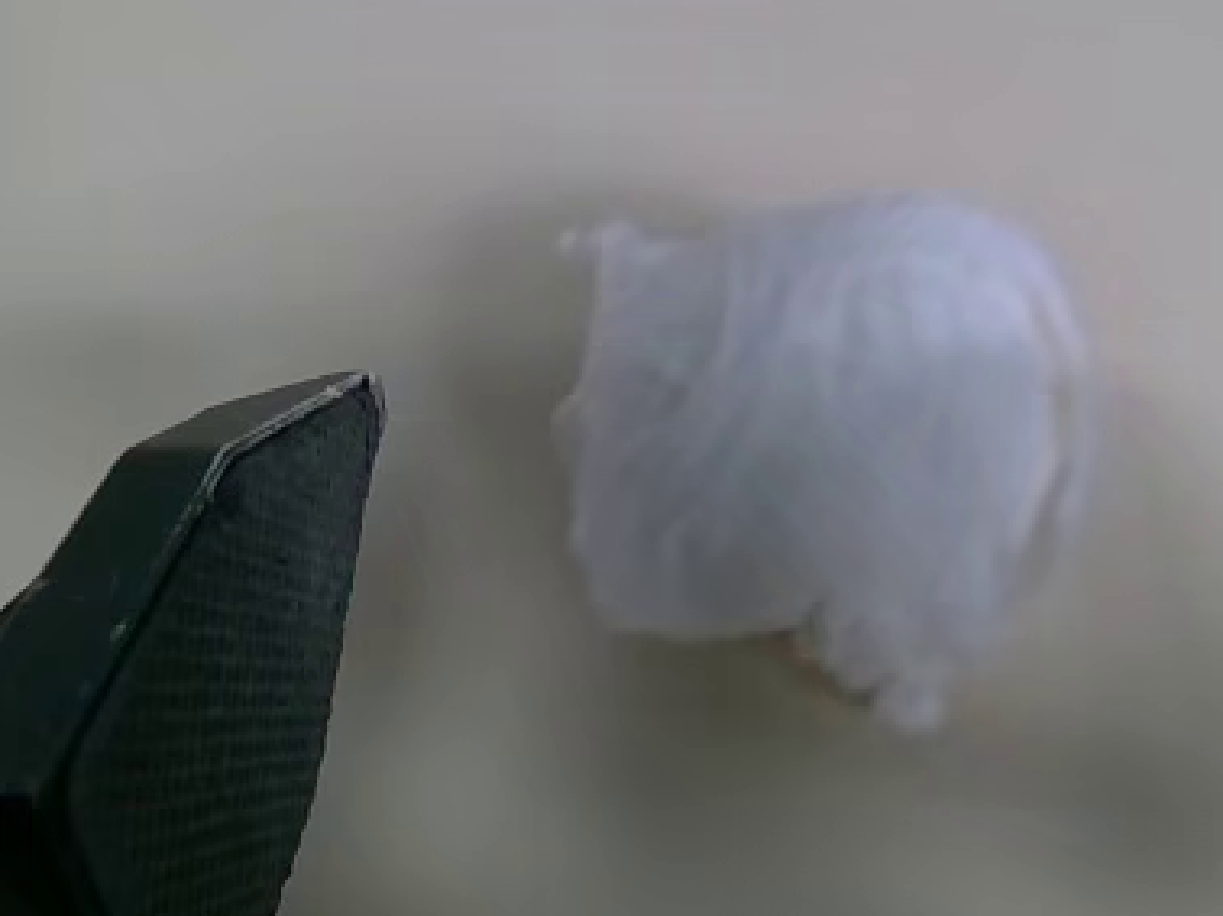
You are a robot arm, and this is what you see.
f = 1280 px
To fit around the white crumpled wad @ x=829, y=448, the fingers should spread 4.7 cm.
